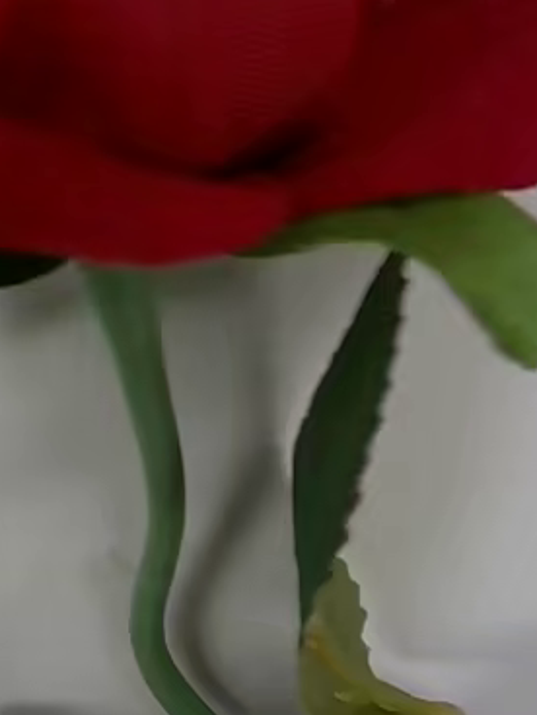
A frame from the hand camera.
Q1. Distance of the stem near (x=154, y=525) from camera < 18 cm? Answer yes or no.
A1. Yes.

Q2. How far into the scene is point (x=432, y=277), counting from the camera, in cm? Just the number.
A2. 9.2

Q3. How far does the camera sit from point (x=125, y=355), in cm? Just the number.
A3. 9.2

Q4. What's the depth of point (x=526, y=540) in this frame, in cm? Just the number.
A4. 9.7

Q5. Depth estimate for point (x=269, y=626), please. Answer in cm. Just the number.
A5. 9.8

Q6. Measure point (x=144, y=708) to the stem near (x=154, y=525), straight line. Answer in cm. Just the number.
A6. 2.6

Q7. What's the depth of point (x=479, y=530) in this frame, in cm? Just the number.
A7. 9.7

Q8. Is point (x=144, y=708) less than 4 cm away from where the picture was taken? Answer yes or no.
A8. No.

